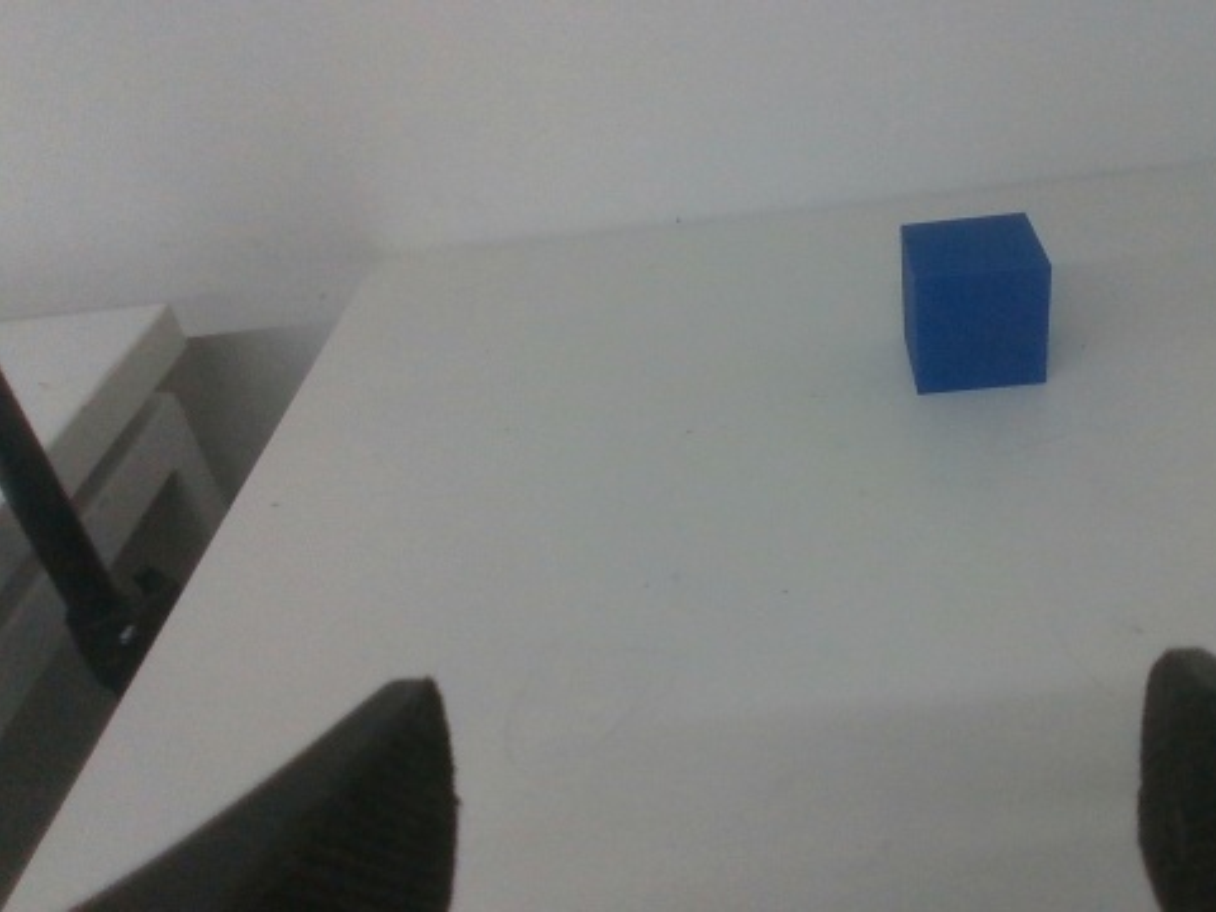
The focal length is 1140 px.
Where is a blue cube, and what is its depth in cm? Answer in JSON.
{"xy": [974, 257], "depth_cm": 42.7}
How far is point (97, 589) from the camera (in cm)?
48.9
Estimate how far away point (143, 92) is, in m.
0.584
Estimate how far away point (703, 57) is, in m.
0.578
